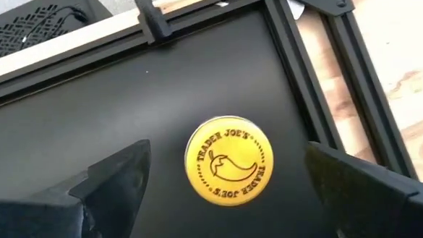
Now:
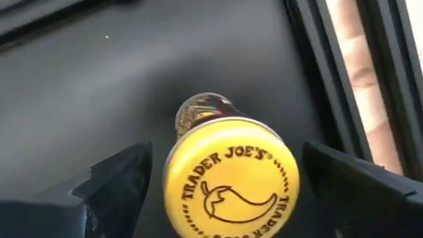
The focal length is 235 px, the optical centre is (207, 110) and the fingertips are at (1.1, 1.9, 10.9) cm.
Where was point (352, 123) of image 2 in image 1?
[334, 143]
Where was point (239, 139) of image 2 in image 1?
[232, 125]
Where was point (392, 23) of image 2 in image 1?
[360, 68]
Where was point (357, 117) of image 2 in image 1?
[338, 140]
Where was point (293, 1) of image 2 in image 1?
[283, 50]
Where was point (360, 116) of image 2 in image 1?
[341, 140]
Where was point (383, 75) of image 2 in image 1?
[359, 106]
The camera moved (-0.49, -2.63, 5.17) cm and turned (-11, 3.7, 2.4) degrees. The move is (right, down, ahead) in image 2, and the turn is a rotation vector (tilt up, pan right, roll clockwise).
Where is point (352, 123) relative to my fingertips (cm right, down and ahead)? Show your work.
Same point in image 1: (334, 143)
Lens distortion: small
Without the rotation = (334, 143) rotated by (11, -3.7, -2.4) degrees = (315, 93)
Shift in x = 315 − 352 = -37 px
Pixels from centre = 315 − 207 = 108 px
Depth = (focal length × move right − pixels from centre × move ahead) / shift = (235 × (-0.49) − 108 × 5.17) / (-37) = (-115.15 − 558.36) / (-37) = -673.51 / (-37) = 18.2 cm
Right of the camera ≈ 11.4 cm
Down from the camera ≈ 1.0 cm
Offset = (right, down, depth) − fingertips = (11.4, 1.0, 18.2) − (1.1, 1.9, 10.9) = (10.3, -0.9, 7.3) cm
Would closing now pinch that exact spot? no
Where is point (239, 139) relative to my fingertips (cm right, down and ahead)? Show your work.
Same point in image 1: (232, 125)
Lens distortion: small
Without the rotation = (232, 125) rotated by (11, -3.7, -2.4) degrees = (216, 79)
Shift in y = 79 − 139 = -60 px
Pixels from centre = 79 − 110 = -31 px
Depth = (focal length × move down − pixels from centre × move ahead) / shift = (235 × (-2.63) − (-31) × 5.17) / (-60) = (-618.05 − (-160.27)) / (-60) = -457.78 / (-60) = 7.6 cm
Right of the camera = (x − centre x) × depth / focal length = (239 − 207) × 7.6 / 235 = 1.0 cm
Down from the camera = (y − centre y) × depth / focal length = (139 − 110) × 7.6 / 235 = 0.9 cm
Offset = (right, down, depth) − fingertips = (1.0, 0.9, 7.6) − (1.1, 1.9, 10.9) = (-0.1, -1.0, -3.3) cm
Would closing now pinch that exact spot? no
